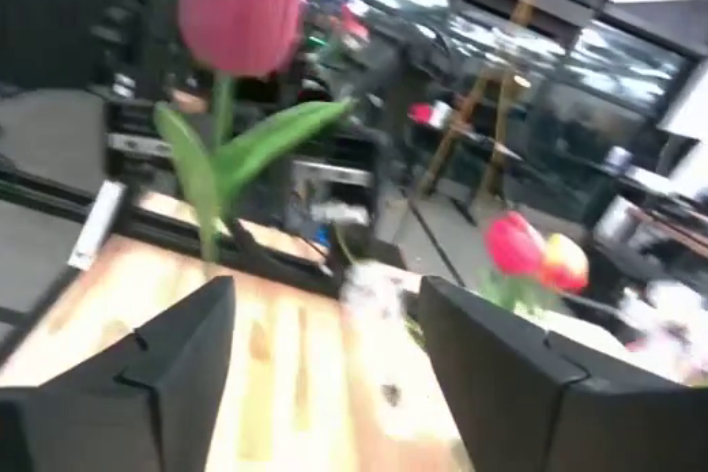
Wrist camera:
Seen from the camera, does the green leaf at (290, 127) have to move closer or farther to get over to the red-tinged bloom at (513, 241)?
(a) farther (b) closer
(a) farther
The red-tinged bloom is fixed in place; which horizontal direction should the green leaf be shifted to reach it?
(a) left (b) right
(b) right
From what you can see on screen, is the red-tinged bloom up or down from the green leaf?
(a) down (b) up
(a) down
